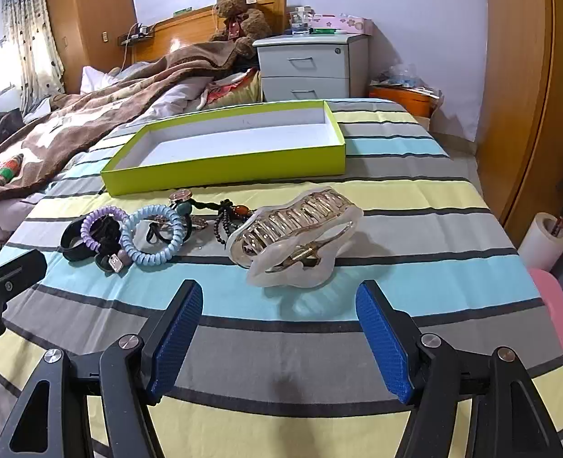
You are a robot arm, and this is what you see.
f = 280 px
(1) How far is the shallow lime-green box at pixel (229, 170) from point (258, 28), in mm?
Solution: 1176 mm
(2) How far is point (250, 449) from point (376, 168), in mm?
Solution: 271 mm
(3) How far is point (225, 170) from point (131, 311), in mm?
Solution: 161 mm
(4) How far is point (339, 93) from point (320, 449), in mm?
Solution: 1109 mm
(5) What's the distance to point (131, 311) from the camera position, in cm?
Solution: 17.5 cm
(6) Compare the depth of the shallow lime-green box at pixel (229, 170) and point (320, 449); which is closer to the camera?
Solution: point (320, 449)
